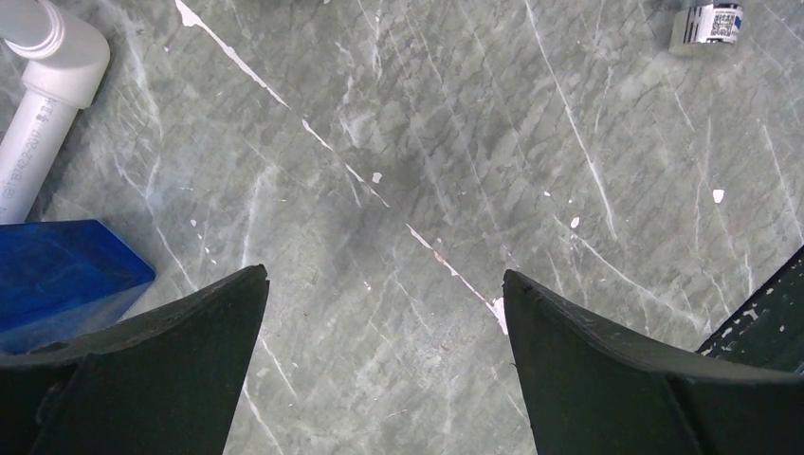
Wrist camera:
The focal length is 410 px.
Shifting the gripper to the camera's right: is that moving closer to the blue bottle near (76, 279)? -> No
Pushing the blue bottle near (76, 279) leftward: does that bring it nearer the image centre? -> No
